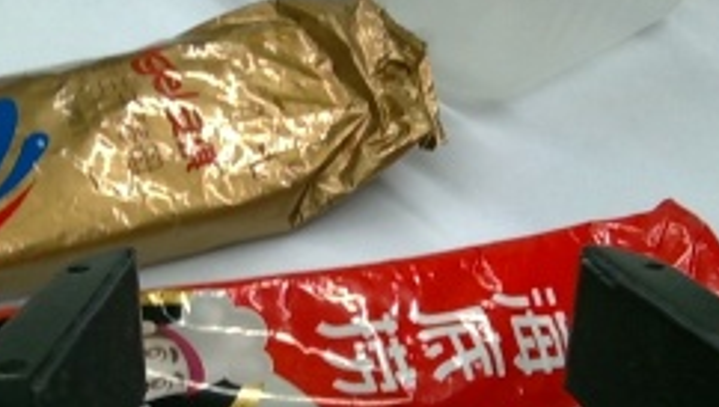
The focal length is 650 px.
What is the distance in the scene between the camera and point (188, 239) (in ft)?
0.558

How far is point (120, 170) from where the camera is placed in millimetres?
165

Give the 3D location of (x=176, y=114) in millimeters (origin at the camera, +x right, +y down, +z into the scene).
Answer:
(-51, -25, 178)

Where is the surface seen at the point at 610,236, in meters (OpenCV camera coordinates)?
(0.061, 0.008, 0.165)

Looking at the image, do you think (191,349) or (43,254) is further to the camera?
(43,254)

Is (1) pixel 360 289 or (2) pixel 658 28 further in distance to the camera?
(2) pixel 658 28

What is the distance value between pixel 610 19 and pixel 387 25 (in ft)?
0.273

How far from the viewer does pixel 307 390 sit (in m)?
0.124

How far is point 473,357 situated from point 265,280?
4.7 centimetres

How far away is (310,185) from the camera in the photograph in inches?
7.23

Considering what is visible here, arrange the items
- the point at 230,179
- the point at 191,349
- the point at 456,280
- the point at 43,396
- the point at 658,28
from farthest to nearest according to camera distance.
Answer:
the point at 658,28 → the point at 230,179 → the point at 456,280 → the point at 191,349 → the point at 43,396

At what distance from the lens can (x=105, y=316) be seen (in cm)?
7.8

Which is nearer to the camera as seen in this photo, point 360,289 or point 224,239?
point 360,289

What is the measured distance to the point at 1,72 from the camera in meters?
0.222

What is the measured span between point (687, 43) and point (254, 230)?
0.204m

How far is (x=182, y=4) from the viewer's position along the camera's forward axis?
0.851 ft

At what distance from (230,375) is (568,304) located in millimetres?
80

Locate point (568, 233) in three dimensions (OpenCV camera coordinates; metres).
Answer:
(0.051, 0.008, 0.166)

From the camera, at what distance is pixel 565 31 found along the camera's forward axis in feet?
0.721

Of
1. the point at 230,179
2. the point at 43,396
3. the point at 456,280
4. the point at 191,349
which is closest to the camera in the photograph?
the point at 43,396

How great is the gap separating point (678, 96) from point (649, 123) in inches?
0.91

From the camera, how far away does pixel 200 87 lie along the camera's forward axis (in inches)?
7.28

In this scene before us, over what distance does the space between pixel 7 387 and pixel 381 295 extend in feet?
0.302
